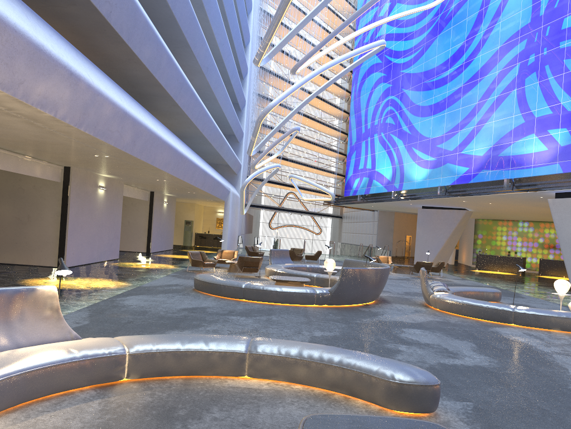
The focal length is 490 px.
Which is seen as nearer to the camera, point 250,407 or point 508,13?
point 250,407

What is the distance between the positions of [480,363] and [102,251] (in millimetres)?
16461

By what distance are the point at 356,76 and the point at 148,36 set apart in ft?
104

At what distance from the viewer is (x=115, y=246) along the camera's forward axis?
21.6 metres

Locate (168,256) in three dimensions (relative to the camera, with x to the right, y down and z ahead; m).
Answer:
(-6.23, 1.31, 26.22)

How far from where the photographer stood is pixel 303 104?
1141 inches

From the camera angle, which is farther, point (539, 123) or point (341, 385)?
point (539, 123)

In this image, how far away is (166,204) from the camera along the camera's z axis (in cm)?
3034

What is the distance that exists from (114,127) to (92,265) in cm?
885

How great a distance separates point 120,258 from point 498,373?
1890 cm

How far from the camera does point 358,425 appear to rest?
3.64 metres

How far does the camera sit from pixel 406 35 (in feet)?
112

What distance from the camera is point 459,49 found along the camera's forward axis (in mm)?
28477

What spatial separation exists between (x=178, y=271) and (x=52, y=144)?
24.1ft

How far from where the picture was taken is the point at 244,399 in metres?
5.16

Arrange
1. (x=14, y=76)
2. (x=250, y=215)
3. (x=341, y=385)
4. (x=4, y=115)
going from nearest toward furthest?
(x=341, y=385) → (x=14, y=76) → (x=4, y=115) → (x=250, y=215)

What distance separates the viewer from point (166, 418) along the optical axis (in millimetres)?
4508

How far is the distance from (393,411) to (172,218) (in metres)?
28.5

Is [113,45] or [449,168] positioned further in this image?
[449,168]

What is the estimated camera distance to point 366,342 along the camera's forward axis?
27.2ft

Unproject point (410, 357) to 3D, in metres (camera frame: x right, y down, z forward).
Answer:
(1.89, 1.90, 7.45)

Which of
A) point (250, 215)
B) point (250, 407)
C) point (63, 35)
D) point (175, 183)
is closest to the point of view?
point (250, 407)

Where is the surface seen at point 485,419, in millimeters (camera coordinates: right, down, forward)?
(2046, 1919, 5059)
